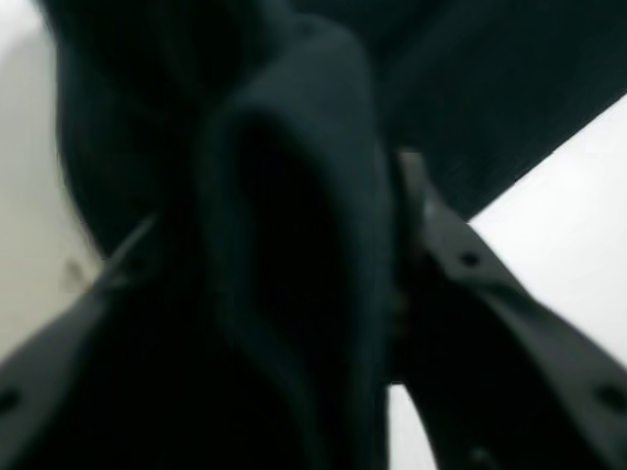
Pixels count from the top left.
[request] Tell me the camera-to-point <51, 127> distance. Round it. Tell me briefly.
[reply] Around 20 cm.
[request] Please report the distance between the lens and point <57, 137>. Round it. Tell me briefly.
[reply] Somewhere near 20 cm.
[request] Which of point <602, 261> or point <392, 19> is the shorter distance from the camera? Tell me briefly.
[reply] That would be point <392, 19>.
